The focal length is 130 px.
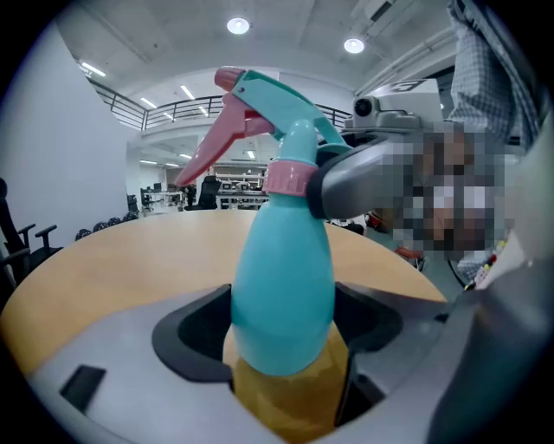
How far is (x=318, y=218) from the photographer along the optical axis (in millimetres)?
64

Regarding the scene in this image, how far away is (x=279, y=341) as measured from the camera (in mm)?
57

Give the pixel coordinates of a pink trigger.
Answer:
(213, 144)

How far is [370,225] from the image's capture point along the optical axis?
3.040m

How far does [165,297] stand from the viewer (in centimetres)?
12.2

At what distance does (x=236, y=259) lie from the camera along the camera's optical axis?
0.241 m

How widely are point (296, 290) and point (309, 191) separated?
48 mm

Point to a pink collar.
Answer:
[287,179]

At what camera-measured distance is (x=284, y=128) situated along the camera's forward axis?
6.5cm

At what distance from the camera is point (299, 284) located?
2.33 inches

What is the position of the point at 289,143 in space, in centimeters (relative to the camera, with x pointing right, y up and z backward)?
(0.6, 4.1, -6.2)

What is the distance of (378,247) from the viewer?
32.2 cm

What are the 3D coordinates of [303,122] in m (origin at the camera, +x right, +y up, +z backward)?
(0.014, 0.055, -0.062)

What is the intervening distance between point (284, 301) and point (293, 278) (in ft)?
0.041

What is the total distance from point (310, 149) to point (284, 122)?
2.4cm
